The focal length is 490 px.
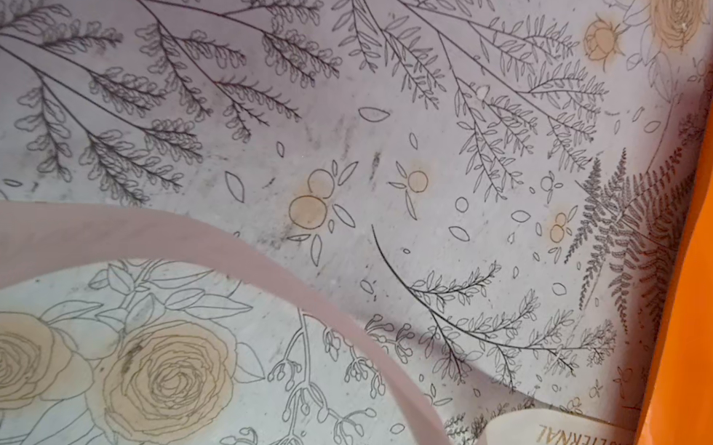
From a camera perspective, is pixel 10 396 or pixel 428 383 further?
pixel 428 383

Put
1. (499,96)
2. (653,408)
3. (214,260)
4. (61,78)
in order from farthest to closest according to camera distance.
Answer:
1. (653,408)
2. (499,96)
3. (214,260)
4. (61,78)

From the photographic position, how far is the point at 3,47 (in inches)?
5.48

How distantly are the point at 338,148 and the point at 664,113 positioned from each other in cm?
17.5

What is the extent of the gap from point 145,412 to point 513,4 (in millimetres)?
185

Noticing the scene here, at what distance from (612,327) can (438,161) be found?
0.468ft

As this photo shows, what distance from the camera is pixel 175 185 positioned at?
0.519 ft

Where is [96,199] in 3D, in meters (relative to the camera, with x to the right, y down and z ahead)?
(-0.069, -0.006, 0.153)

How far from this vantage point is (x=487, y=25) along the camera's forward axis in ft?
0.59

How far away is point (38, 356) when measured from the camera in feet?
0.51

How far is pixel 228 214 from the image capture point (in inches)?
6.49

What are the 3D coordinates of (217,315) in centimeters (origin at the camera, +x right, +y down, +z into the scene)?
(-4.2, 2.8, 17.1)

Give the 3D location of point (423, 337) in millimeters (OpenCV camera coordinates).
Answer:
(29, 45, 200)

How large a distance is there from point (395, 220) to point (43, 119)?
10.5 centimetres

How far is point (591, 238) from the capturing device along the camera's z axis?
0.733ft

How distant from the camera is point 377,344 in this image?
193 millimetres

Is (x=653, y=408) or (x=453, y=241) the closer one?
(x=453, y=241)

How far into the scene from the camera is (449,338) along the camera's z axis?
0.673ft

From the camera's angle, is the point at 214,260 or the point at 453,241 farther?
the point at 453,241

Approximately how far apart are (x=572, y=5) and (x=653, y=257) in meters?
0.14

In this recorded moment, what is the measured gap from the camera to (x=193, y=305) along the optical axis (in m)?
0.17

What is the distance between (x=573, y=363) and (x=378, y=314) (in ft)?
0.39

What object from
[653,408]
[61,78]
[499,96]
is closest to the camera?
[61,78]
